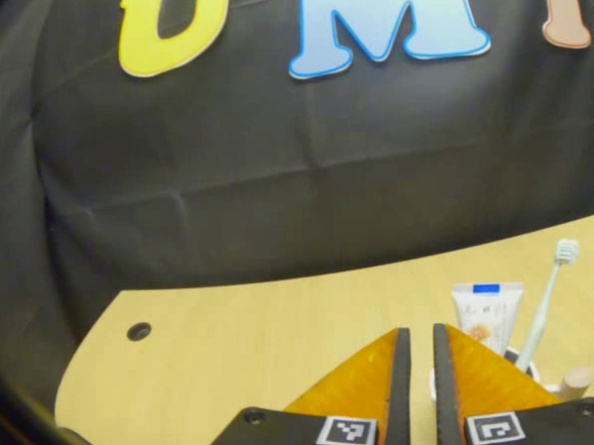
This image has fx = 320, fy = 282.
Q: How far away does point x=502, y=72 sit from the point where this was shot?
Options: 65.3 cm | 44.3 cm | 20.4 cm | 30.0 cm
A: 44.3 cm
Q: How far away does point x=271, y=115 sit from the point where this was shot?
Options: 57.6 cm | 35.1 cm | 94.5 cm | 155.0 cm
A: 57.6 cm
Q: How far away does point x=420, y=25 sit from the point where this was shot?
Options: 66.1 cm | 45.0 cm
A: 45.0 cm
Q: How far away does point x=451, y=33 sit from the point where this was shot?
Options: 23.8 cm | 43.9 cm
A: 43.9 cm
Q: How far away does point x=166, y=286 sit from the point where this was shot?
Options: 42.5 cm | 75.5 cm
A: 75.5 cm
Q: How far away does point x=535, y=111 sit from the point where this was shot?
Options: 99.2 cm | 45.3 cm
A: 45.3 cm
